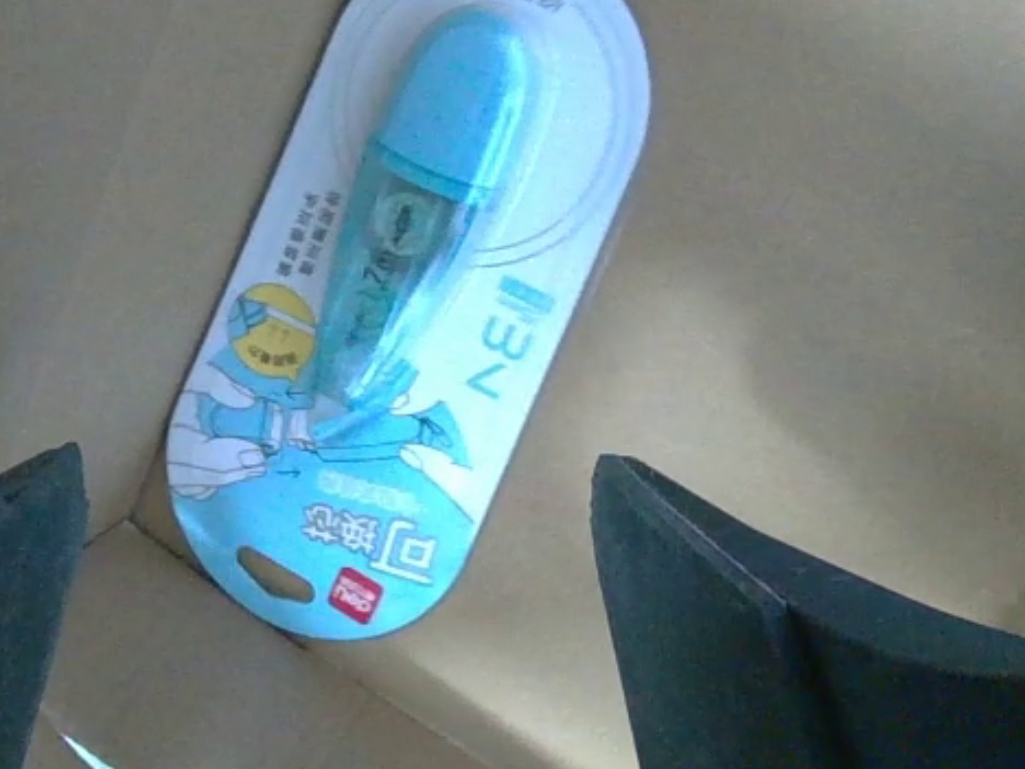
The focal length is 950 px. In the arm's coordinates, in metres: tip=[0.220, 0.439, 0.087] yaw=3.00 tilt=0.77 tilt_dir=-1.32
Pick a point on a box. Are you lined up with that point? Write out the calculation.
Box: at (890, 283)
Where the gripper would land, going straight down: (460, 389)
Error right in the picture ≈ 0.084 m
Error up in the picture ≈ 0.026 m
Picture right, in the arm's axes = (cos(yaw), sin(yaw)) = (cos(3.00), sin(3.00)) = (-0.990, 0.141)
Picture up, in the arm's axes = (-sin(yaw), cos(yaw)) = (-0.141, -0.990)
Move = error right * picture right + error up * picture up = 0.084 * (-0.990, 0.141) + 0.026 * (-0.141, -0.990) = (-0.087, -0.014) m
New position = tip + move = (0.220, 0.439) + (-0.087, -0.014) = (0.133, 0.425) m
Distance to move = sqrt((-0.087)^2 + (-0.014)^2) = 0.088 m
Lined up (within 0.02 m)? 0.088 >= 0.02, so no
